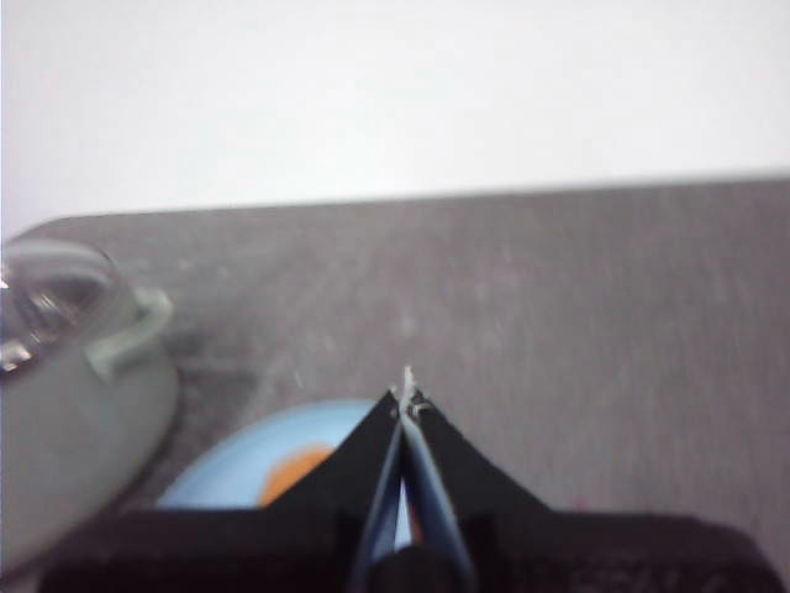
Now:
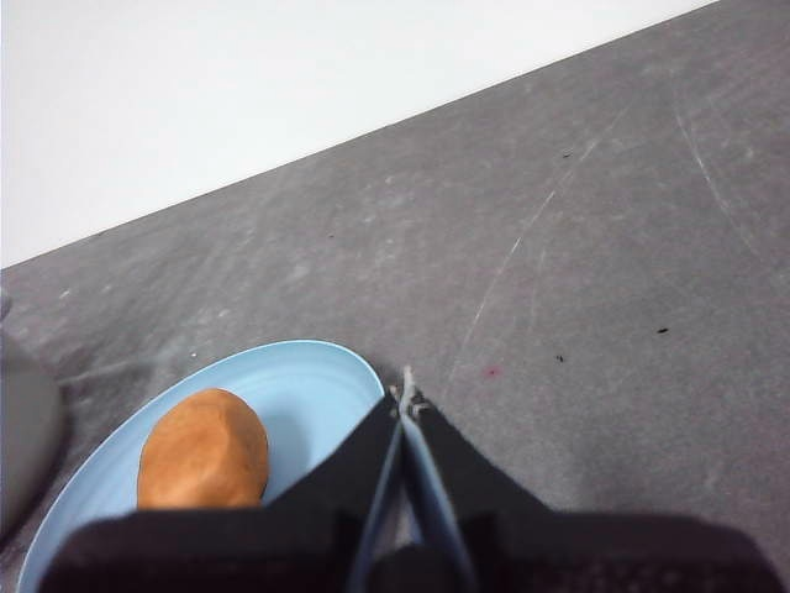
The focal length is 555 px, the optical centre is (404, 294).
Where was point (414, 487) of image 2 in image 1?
on the gripper
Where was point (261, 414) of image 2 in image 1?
hidden
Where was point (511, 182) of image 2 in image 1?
[630, 302]
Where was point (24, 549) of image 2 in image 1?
hidden
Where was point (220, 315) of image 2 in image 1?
[326, 345]
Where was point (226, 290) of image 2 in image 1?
[334, 319]
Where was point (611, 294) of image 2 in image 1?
[713, 470]
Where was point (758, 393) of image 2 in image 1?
out of view
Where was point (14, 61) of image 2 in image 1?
[195, 42]
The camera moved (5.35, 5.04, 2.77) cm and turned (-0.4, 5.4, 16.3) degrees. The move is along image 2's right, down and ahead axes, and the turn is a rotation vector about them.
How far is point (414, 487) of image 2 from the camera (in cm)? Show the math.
Same point in image 1: it moves with the camera, so can't triangulate
Depth: about 10.6 cm
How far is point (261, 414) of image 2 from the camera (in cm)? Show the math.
Same point in image 1: hidden, so can't triangulate
Depth: about 34.0 cm
